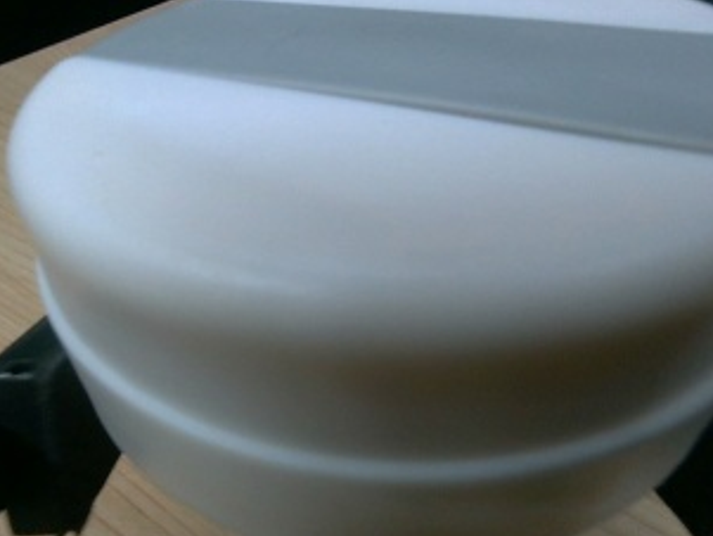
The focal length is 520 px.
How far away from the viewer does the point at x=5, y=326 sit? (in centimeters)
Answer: 17.9 centimeters
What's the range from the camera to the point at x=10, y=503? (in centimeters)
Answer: 6.3 centimeters
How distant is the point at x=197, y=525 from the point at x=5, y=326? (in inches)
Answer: 4.4 inches
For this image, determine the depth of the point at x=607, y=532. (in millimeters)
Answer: 130 millimeters
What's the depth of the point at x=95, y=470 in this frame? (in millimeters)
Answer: 70 millimeters
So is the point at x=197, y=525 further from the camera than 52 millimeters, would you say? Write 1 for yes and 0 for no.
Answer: 1
